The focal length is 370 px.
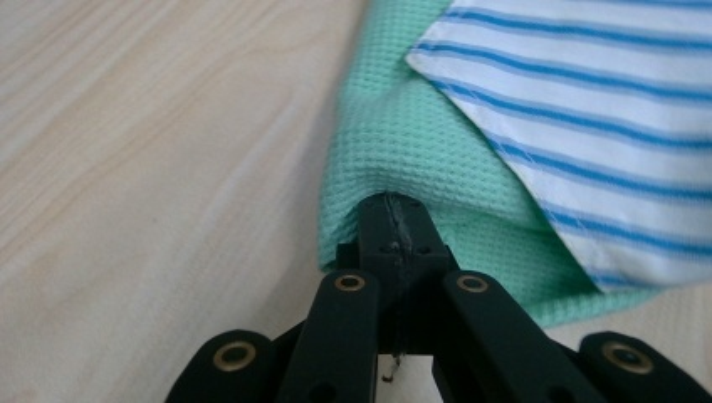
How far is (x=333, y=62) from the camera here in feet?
0.447

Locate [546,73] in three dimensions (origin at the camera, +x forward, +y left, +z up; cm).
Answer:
(12.2, -6.4, 4.3)

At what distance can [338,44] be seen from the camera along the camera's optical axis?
0.457 ft

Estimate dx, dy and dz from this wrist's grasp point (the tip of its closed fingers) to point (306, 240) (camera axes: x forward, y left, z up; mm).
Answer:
(0, 25, -5)

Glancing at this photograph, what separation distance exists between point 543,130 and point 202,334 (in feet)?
0.373

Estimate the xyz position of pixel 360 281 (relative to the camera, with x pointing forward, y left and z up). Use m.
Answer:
(0.072, -0.001, -0.016)

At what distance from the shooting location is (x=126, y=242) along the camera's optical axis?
110mm

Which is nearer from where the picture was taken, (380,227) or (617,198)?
(380,227)

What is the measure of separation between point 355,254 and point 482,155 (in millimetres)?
41

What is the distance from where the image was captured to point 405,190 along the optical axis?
0.094 metres

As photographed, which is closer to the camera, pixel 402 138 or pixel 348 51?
pixel 402 138

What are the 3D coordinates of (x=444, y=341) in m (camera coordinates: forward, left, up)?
(0.071, -0.017, -0.028)

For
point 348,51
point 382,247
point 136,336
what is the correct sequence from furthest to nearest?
point 348,51, point 136,336, point 382,247

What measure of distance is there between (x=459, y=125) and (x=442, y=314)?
0.050 metres

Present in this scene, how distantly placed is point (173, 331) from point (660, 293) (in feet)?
0.497

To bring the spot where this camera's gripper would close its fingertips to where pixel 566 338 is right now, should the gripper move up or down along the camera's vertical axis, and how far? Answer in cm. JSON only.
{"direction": "down", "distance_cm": 2.8}

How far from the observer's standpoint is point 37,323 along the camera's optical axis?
0.101 meters

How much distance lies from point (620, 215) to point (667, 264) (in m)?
0.020

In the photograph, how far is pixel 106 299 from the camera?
0.342ft

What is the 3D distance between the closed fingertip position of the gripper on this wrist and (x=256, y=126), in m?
0.056

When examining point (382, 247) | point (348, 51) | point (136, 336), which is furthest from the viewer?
point (348, 51)

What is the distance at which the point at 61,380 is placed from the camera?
0.097m

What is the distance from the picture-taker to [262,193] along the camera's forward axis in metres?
0.118

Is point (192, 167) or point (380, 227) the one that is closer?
point (380, 227)

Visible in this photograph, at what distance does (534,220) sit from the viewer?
93 mm

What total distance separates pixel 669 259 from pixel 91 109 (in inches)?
7.69

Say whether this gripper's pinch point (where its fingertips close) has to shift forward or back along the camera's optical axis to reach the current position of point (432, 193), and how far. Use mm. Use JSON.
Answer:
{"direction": "back", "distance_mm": 22}
